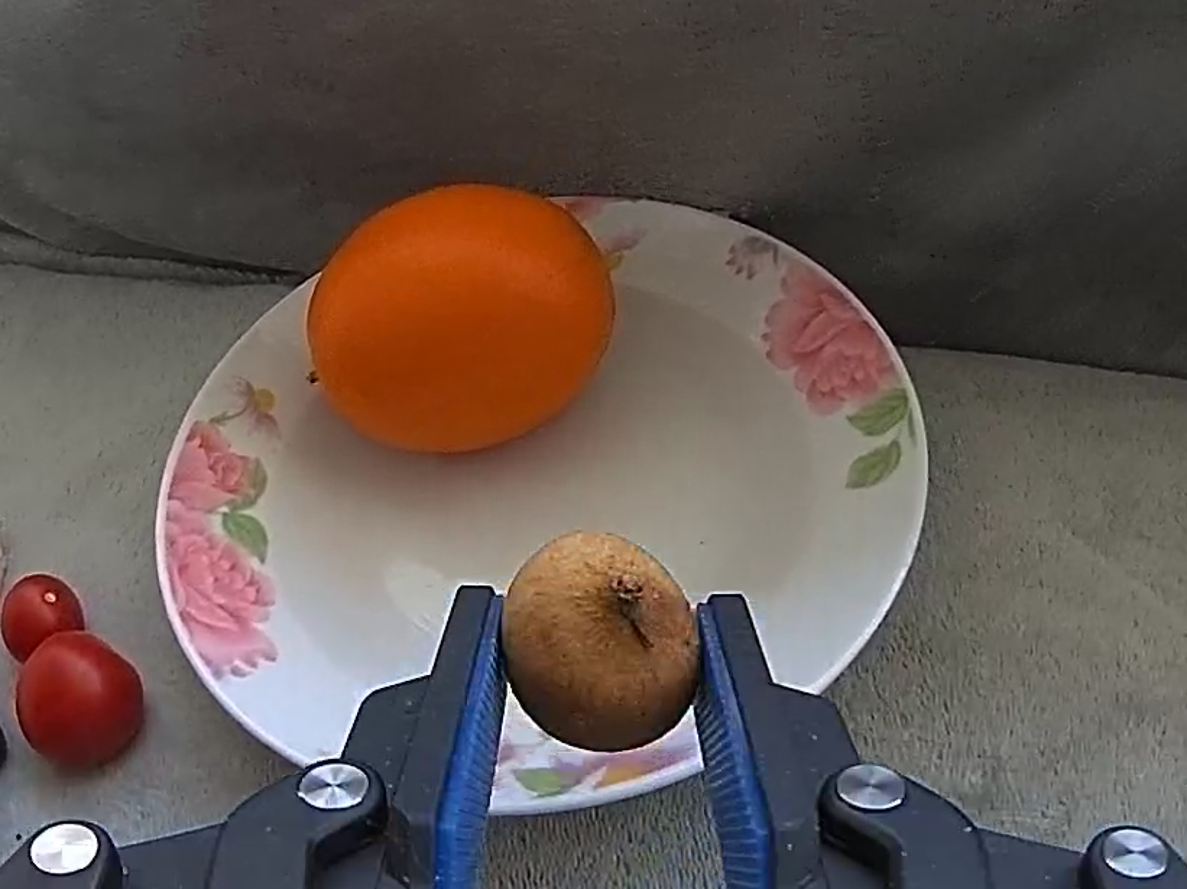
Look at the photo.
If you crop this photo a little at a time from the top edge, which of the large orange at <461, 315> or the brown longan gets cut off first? the large orange
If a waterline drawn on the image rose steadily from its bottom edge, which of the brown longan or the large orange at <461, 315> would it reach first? the brown longan
